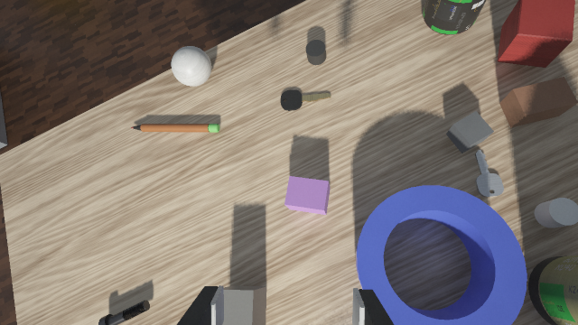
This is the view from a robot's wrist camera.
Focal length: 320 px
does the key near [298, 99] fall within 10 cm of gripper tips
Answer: no
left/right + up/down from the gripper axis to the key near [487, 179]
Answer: 17.3 cm right and 3.8 cm up, roughly.
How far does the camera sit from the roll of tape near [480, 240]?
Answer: That's 24.3 cm.
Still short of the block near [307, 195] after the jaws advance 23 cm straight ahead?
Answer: no
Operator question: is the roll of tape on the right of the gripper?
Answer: yes
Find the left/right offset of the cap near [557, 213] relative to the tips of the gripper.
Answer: Best guess: 20.9 cm right.
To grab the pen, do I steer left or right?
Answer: The answer is left.
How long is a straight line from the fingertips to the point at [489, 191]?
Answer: 22.7 cm.
